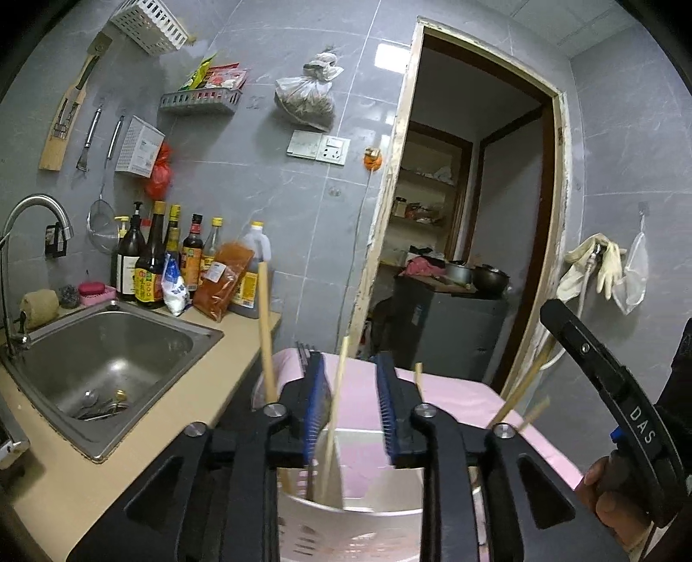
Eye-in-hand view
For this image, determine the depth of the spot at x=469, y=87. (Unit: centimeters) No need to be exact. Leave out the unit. 124
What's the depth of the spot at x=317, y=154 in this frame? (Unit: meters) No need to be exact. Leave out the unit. 0.68
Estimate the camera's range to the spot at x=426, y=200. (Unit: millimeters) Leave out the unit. 2031
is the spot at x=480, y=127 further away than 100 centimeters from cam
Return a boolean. True
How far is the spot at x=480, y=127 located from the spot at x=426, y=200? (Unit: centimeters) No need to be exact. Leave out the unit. 82
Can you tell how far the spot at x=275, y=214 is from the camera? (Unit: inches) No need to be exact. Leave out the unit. 28
